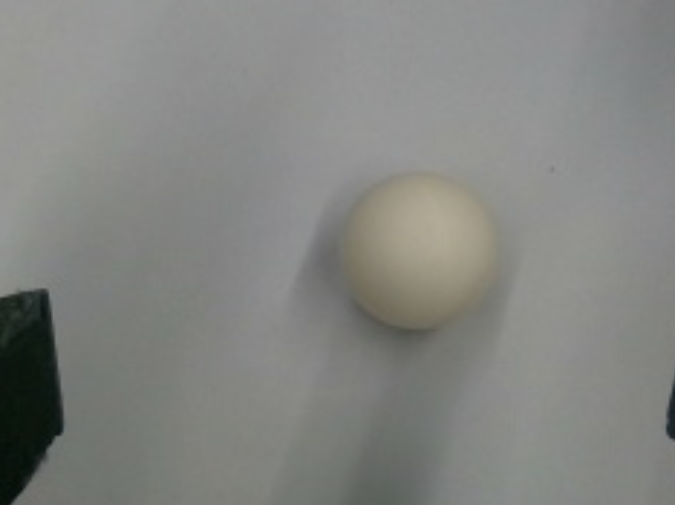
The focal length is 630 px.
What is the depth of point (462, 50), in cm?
20.8
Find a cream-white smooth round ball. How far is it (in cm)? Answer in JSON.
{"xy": [422, 249], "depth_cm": 14.6}
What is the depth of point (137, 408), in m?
0.176
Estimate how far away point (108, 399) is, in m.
0.178
